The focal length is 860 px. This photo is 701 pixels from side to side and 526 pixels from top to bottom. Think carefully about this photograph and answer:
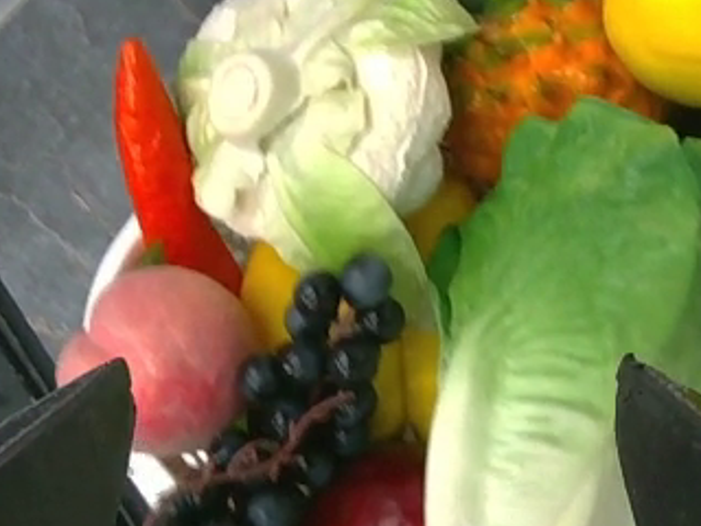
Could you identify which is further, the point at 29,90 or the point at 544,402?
the point at 29,90

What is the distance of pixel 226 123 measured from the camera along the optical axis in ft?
0.99

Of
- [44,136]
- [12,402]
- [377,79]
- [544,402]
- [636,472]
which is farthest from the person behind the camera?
[44,136]

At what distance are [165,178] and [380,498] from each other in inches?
5.89

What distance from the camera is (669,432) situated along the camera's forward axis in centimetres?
12.0

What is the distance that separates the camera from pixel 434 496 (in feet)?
0.80

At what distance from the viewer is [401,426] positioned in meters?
0.33

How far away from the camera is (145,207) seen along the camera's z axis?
349mm

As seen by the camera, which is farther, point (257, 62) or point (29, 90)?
point (29, 90)

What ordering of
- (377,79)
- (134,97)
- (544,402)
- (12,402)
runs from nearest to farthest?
(544,402)
(377,79)
(134,97)
(12,402)

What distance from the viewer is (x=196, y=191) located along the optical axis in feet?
1.07

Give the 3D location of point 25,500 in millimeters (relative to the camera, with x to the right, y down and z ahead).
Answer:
(-40, 29, 105)

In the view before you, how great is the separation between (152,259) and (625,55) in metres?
0.20

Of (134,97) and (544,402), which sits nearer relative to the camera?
(544,402)

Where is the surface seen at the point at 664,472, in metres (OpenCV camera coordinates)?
(0.046, 0.030, 0.122)

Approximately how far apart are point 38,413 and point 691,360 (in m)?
0.19

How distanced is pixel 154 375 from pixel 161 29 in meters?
0.27

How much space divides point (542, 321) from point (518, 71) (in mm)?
123

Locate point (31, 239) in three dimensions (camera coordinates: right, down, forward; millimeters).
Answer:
(-182, -13, 495)

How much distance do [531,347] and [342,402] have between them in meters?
0.08

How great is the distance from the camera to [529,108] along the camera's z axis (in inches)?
12.88

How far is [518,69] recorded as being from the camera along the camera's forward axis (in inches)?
12.85

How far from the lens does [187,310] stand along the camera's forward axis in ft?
1.03
